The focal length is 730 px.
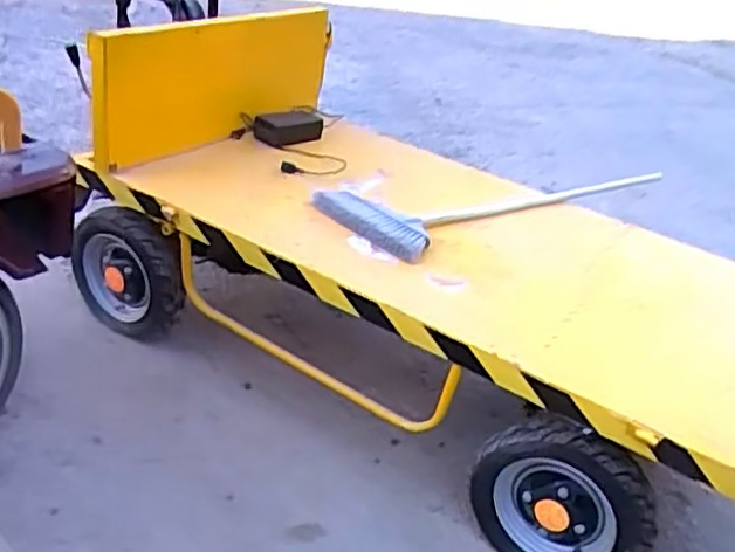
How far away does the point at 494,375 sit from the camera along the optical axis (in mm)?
1197

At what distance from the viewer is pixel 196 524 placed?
50.12 inches

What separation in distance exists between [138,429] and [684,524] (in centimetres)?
109.4

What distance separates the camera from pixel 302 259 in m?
1.375

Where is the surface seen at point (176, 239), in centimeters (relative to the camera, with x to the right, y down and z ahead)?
(-39.8, -7.7, 152.2)

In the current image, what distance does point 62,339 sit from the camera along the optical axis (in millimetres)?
1557

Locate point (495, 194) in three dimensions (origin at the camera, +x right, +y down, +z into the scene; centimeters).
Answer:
(29.8, -18.9, 170.3)

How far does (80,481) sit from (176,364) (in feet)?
1.151

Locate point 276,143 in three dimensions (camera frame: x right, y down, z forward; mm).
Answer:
(-221, -324, 1782)

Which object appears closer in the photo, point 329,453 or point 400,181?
point 329,453

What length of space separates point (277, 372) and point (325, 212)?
37.1cm

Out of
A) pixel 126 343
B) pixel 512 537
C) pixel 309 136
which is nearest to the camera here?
pixel 512 537

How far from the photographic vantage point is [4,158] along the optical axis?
1139 millimetres

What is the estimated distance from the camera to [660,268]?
61.73 inches

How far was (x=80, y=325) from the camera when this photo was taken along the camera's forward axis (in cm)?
159.3

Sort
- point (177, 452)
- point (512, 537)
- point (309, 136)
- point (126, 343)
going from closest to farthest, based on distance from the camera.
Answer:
point (512, 537), point (177, 452), point (126, 343), point (309, 136)

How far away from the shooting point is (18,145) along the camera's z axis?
3.825ft

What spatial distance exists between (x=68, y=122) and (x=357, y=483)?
68.60 inches

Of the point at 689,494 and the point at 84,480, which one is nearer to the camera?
the point at 84,480

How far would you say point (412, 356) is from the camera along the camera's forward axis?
1690 mm

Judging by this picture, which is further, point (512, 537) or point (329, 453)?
point (329, 453)

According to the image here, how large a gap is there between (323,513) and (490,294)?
0.506 meters

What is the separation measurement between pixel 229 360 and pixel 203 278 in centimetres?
32.9
